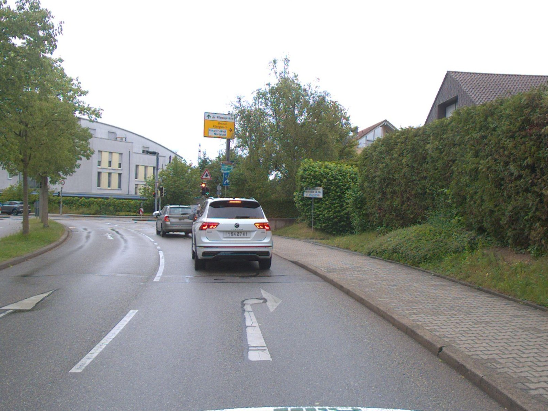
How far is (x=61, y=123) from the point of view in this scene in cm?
1870

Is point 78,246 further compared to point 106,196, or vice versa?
point 106,196

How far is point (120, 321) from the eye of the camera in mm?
7354

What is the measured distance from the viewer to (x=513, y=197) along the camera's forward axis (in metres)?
9.92

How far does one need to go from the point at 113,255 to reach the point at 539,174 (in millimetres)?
12156

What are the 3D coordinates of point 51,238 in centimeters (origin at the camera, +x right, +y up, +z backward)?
(-782, -112, -1971)

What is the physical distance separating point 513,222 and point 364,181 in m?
10.3

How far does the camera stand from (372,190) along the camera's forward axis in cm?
1902

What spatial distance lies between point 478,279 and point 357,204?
1059 centimetres

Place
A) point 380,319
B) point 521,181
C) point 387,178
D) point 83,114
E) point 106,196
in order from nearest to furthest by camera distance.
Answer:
point 380,319 < point 521,181 < point 387,178 < point 83,114 < point 106,196

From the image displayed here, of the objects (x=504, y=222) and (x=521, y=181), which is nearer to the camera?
(x=521, y=181)

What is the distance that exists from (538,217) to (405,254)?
432 centimetres

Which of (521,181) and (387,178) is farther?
(387,178)

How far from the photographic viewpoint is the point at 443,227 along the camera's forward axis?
13.0m

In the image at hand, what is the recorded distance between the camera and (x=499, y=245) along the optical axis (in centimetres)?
1102

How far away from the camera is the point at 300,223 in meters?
27.1

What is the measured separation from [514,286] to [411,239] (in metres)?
4.92

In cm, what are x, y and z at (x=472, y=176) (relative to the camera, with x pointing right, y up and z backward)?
(429, 60, -1182)

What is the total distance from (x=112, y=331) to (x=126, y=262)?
8.13m

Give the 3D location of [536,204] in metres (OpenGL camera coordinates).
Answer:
(4.34, 0.01, -9.03)

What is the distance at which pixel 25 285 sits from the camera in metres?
10.5

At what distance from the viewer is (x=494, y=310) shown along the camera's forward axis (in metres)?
7.46

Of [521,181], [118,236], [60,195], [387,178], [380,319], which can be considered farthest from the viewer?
[60,195]
